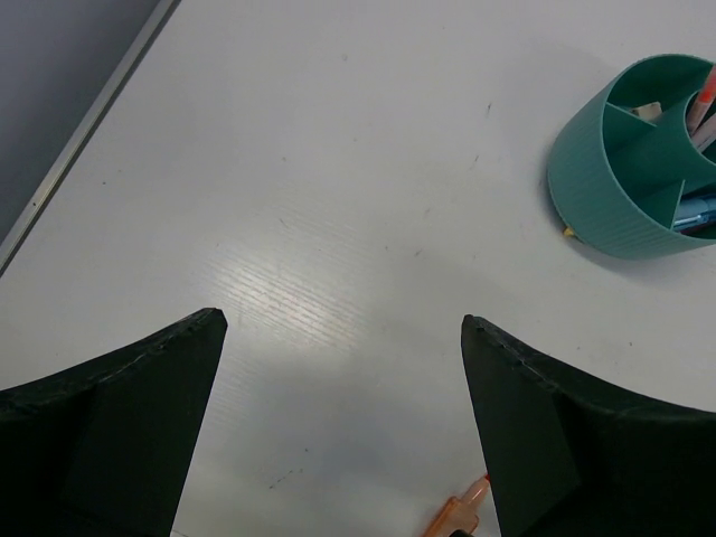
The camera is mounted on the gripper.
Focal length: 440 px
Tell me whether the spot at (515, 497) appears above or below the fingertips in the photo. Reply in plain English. The spot at (515, 497) appears below the fingertips in the photo.
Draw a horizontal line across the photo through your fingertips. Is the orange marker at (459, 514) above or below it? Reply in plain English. In the photo, the orange marker at (459, 514) is below the fingertips.
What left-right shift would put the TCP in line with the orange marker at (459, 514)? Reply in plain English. My estimate is 83 millimetres to the right.
